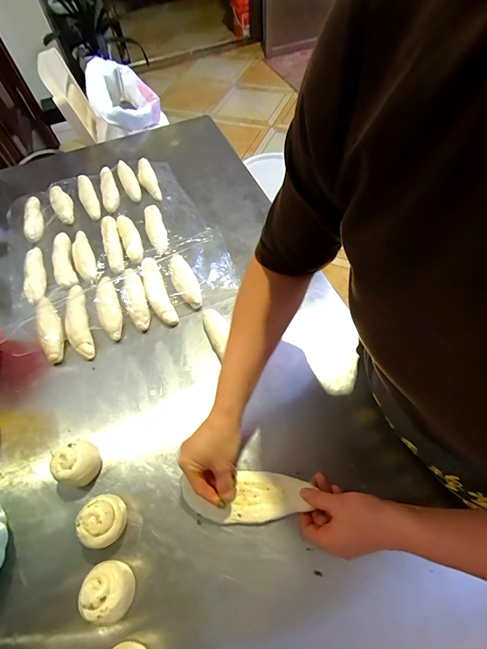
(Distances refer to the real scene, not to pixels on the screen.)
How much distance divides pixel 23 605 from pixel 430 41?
28.89 inches

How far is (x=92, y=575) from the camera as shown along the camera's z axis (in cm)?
37.0

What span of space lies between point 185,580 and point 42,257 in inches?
25.30

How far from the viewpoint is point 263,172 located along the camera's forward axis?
53.55 inches

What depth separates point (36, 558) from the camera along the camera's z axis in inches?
17.86

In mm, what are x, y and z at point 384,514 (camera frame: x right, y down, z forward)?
(153, 206, 343)

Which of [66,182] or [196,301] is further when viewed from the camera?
[66,182]

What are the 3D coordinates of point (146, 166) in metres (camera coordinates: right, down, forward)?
(-0.249, -0.408, 0.816)

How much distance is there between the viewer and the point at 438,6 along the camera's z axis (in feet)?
0.487

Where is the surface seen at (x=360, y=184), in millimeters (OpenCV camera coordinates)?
(77, -92, 208)

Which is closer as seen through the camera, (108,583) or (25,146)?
(108,583)

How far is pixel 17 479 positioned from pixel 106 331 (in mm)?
257

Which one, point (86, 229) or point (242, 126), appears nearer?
point (86, 229)

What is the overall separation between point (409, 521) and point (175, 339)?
0.425 m

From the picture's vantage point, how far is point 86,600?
354 millimetres

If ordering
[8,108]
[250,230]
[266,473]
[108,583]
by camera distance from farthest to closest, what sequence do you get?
[8,108]
[250,230]
[266,473]
[108,583]

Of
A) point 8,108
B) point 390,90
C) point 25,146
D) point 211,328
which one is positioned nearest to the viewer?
point 390,90

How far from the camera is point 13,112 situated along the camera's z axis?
1.796 meters

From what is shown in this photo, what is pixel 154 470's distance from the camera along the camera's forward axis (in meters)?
0.460

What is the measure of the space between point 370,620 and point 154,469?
61.6 cm

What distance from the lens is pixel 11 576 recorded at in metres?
0.437

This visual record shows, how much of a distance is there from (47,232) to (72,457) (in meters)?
0.511

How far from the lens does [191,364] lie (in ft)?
1.843
